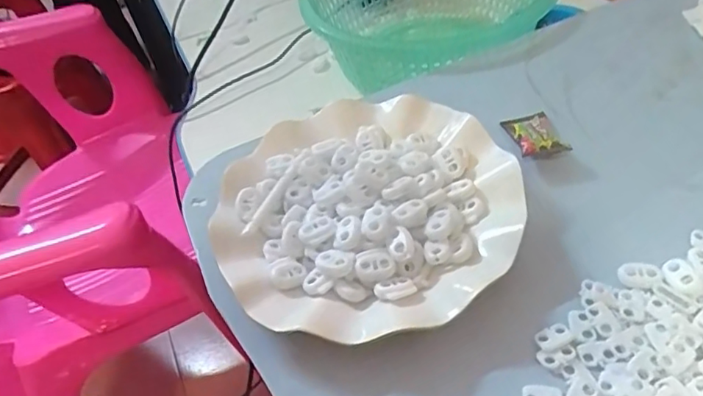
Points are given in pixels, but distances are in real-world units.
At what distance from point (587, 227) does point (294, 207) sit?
17.6 centimetres

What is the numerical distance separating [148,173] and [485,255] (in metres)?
0.817

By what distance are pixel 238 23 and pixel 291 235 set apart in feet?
1.607

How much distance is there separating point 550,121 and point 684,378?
0.193 metres

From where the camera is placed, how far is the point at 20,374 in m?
0.763

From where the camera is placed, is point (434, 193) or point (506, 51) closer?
point (434, 193)

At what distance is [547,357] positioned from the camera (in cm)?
28.4

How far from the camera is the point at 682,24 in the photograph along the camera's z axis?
1.497ft

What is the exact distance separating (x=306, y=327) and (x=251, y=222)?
3.34 inches

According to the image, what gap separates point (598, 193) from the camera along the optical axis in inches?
14.04

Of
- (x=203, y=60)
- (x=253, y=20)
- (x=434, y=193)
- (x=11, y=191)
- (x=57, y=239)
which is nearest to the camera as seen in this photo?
(x=434, y=193)

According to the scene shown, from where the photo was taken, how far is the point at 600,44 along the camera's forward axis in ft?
1.483

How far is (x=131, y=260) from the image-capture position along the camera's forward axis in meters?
0.560

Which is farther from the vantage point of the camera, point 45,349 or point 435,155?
point 45,349

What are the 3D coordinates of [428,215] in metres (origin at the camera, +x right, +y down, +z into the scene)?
(0.044, 0.010, 0.329)

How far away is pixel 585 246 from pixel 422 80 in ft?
0.640

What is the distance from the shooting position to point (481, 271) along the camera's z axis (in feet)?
1.007

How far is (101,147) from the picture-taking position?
104.7 centimetres

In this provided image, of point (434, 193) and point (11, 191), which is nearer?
point (434, 193)

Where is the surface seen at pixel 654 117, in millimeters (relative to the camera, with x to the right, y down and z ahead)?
(210, -56, 399)

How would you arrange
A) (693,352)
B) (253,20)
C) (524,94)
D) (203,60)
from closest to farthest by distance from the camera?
(693,352) → (524,94) → (203,60) → (253,20)

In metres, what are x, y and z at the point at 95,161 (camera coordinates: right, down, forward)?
(-0.462, -0.066, 1.044)

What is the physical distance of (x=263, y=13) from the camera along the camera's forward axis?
753 millimetres
